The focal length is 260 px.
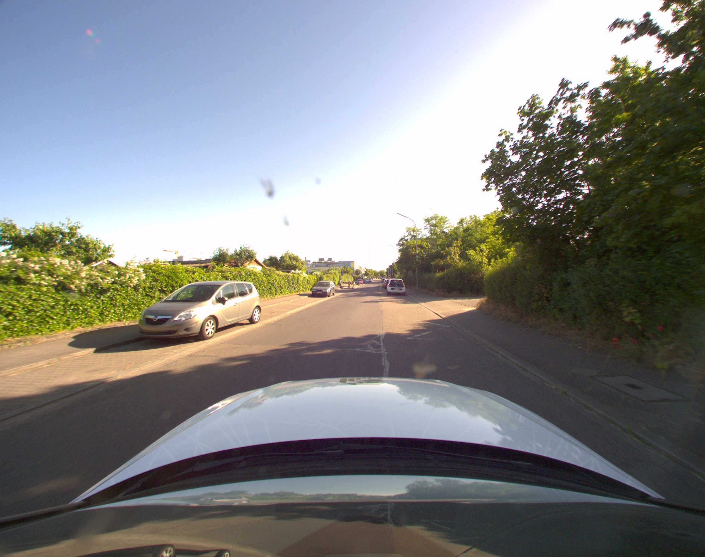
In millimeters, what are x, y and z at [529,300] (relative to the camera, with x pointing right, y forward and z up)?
(5092, 7786, -675)

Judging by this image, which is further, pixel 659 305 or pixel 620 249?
pixel 620 249

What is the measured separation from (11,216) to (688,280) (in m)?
24.4

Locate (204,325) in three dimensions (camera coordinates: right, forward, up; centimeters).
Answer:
(-416, 719, -129)

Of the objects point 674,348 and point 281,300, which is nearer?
point 674,348

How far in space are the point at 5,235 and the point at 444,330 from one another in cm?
2131

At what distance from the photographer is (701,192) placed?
4.23m

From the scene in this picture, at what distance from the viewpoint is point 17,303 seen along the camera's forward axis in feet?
21.0

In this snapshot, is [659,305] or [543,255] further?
[543,255]

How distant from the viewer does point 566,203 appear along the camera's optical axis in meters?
6.60

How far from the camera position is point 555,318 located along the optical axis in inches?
268

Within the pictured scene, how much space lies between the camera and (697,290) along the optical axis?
361 cm

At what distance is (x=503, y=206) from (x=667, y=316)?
4107mm

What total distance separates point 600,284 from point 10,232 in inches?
932

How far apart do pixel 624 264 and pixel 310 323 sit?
7.91 meters

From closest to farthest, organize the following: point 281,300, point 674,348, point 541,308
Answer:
point 674,348
point 541,308
point 281,300

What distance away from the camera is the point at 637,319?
465 centimetres

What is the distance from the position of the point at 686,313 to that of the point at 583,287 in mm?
1508

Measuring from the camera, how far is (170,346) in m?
5.95

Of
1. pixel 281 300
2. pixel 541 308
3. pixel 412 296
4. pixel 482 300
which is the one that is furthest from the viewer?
pixel 412 296

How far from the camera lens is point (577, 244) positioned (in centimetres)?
663

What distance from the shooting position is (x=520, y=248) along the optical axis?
8.09m

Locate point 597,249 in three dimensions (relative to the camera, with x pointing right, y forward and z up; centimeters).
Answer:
(518, 569, 58)
